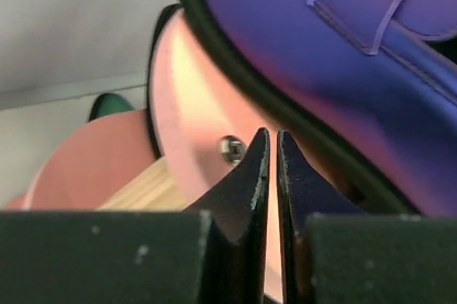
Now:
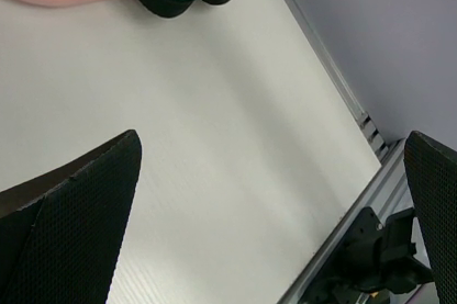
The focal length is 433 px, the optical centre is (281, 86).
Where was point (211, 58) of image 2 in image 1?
out of view
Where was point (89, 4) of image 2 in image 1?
out of view
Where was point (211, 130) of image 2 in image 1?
out of view
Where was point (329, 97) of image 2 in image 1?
out of view
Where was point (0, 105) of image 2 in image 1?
out of view
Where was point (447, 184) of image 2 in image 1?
on the gripper
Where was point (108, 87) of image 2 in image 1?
out of view
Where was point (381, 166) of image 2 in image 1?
out of view
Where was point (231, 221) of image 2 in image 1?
out of view
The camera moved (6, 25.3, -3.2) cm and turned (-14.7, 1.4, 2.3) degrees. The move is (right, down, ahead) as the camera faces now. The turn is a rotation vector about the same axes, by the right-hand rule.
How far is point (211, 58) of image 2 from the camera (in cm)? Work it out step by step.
Match in image 1: out of view, so can't triangulate
Depth by eye ~ 59.4 cm
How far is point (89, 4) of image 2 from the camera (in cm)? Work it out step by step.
Match in image 1: out of view, so can't triangulate
Depth by eye ~ 49.8 cm
